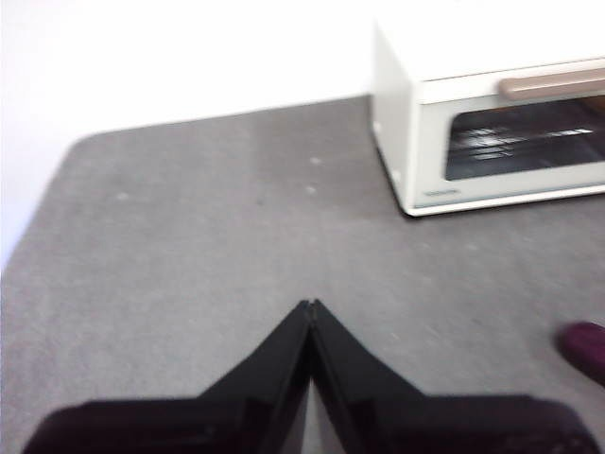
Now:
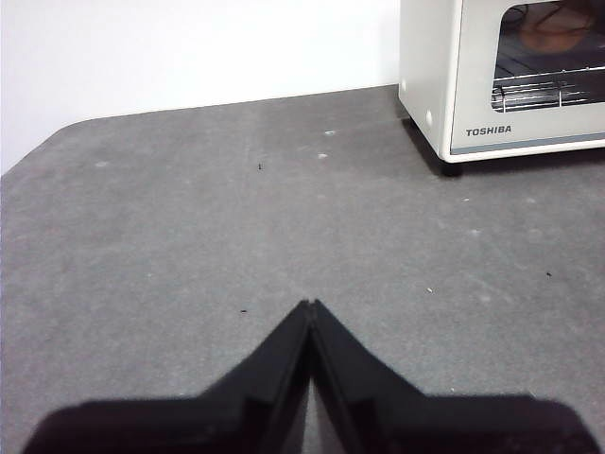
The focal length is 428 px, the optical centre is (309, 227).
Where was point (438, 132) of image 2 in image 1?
[404, 190]
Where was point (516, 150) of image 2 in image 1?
[463, 205]
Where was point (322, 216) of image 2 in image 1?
[314, 260]
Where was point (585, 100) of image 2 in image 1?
[515, 171]
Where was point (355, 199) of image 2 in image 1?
[339, 242]
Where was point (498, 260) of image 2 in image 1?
[442, 307]
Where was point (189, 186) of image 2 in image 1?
[202, 225]
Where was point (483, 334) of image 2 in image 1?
[425, 373]
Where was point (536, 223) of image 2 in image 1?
[472, 271]
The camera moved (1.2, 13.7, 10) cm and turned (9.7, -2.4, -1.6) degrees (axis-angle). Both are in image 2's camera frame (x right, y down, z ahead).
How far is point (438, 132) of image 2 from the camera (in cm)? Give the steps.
Match in image 1: (404, 190)
Lens distortion: small
With the camera's turn undone = (404, 190) rotated by (-9.7, 2.4, 1.6) degrees = (423, 266)
Parallax in y = 266 - 132 = 134 px
Pixels from centre = 266 - 227 = 39 px
Depth = (focal length * move down - pixels from centre * move ahead) / parallax = (428 * 13.7 - 39 * 10) / 134 = (5863.6 - 390) / 134 = 5473.6 / 134 = 40.8 cm
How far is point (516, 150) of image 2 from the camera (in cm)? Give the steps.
Match in image 1: (463, 205)
Lens distortion: small
With the camera's turn undone = (463, 205) rotated by (-9.7, 2.4, 1.6) degrees = (484, 283)
Parallax in y = 283 - 150 = 133 px
Pixels from centre = 283 - 227 = 56 px
Depth = (focal length * move down - pixels from centre * move ahead) / parallax = (428 * 13.7 - 56 * 10) / 133 = (5863.6 - 560) / 133 = 5303.6 / 133 = 39.9 cm
